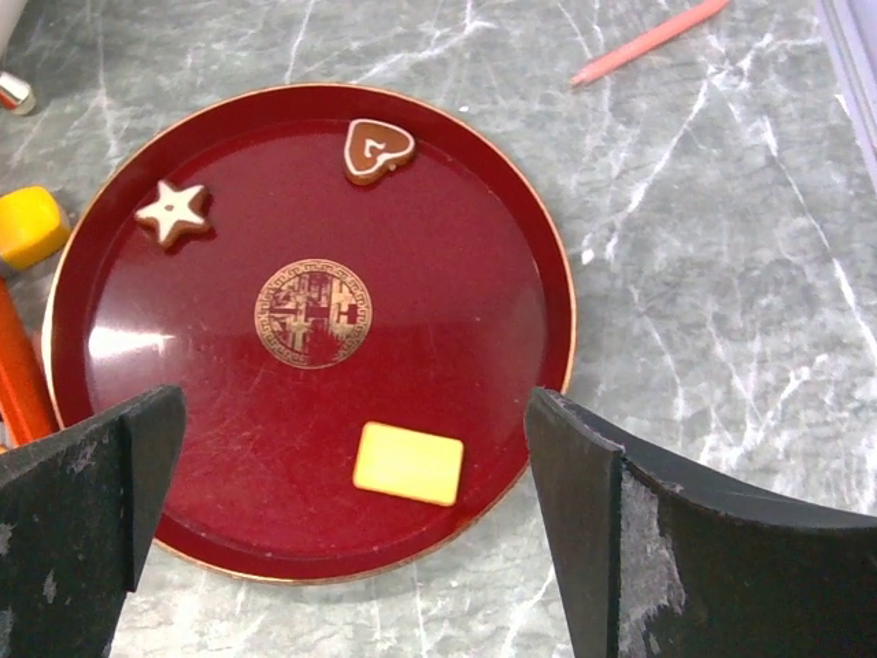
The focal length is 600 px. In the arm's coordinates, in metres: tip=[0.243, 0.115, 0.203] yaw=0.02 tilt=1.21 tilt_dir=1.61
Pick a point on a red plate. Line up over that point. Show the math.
Red plate: pixel (424, 252)
Spot straight below the gripper: (386, 473)
Offset right in the picture ≈ 0.025 m
Offset up in the picture ≈ 0.136 m
Picture right, in the arm's axes = (cos(yaw), sin(yaw)) = (cos(0.02), sin(0.02)) = (1.000, 0.020)
Picture up, in the arm's axes = (-sin(yaw), cos(yaw)) = (-0.020, 1.000)
Move = offset right · picture right + offset up · picture up = 0.025 · (1.000, 0.020) + 0.136 · (-0.020, 1.000) = (0.022, 0.137) m
New position = tip + move = (0.243, 0.115) + (0.022, 0.137) = (0.265, 0.252) m
Distance to move = √(0.022² + 0.137²) = 0.139 m
Lined up before moving (within 0.02 m)? 0.139 ≥ 0.02, so no
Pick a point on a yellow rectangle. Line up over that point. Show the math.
Yellow rectangle: pixel (407, 466)
Spot straight below the gripper: (386, 473)
Offset right in the picture ≈ 0.012 m
Offset up in the picture ≈ 0.004 m
Picture right, in the arm's axes = (cos(yaw), sin(yaw)) = (cos(0.02), sin(0.02)) = (1.000, 0.020)
Picture up, in the arm's axes = (-sin(yaw), cos(yaw)) = (-0.020, 1.000)
Move = offset right · picture right + offset up · picture up = 0.012 · (1.000, 0.020) + 0.004 · (-0.020, 1.000) = (0.012, 0.004) m
New position = tip + move = (0.243, 0.115) + (0.012, 0.004) = (0.255, 0.119) m
Distance to move = √(0.012² + 0.004²) = 0.013 m
Lined up before moving (within 0.02 m)? 0.013 < 0.02, so yes
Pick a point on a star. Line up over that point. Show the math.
Star: pixel (170, 215)
Spot straight below the gripper: (386, 473)
Offset right in the picture ≈ -0.133 m
Offset up in the picture ≈ 0.158 m
Picture right, in the arm's axes = (cos(yaw), sin(yaw)) = (cos(0.02), sin(0.02)) = (1.000, 0.020)
Picture up, in the arm's axes = (-sin(yaw), cos(yaw)) = (-0.020, 1.000)
Move = offset right · picture right + offset up · picture up = -0.133 · (1.000, 0.020) + 0.158 · (-0.020, 1.000) = (-0.136, 0.155) m
New position = tip + move = (0.243, 0.115) + (-0.136, 0.155) = (0.107, 0.270) m
Distance to move = √((-0.136)² + 0.155²) = 0.206 m
Lined up before moving (within 0.02 m)? 0.206 ≥ 0.02, so no
